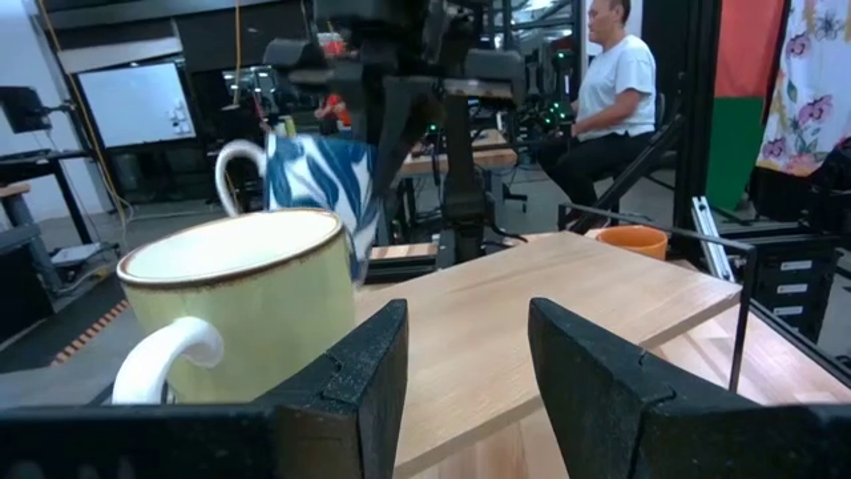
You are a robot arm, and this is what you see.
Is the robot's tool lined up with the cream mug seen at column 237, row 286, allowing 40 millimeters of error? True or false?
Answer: False
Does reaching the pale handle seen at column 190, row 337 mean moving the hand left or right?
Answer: Left
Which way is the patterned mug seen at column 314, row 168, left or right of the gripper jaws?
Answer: Left
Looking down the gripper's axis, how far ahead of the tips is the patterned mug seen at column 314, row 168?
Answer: 177 millimeters
